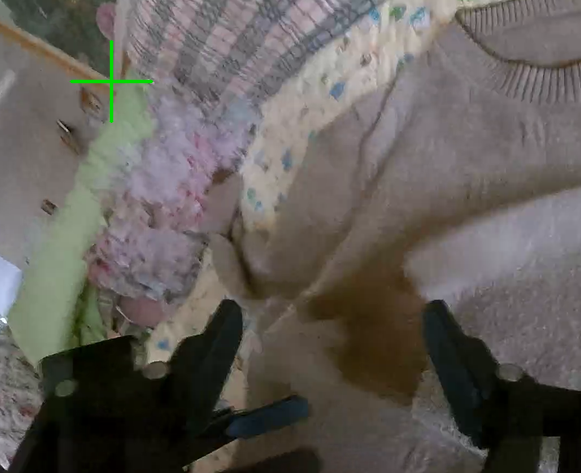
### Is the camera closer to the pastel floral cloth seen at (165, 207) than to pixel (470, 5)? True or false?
false

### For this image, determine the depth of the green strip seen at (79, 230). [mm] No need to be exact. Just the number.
580

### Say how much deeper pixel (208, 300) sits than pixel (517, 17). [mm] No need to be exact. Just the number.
386

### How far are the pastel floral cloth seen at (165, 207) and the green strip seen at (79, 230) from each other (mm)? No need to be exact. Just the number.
198

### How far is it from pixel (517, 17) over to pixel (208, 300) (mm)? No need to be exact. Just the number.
542

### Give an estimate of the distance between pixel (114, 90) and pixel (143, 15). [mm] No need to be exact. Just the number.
942

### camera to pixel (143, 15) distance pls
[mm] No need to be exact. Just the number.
449

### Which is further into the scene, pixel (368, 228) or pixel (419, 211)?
pixel (368, 228)

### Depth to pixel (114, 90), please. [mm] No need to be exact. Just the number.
1206

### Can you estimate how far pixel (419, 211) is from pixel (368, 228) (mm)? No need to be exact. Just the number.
39

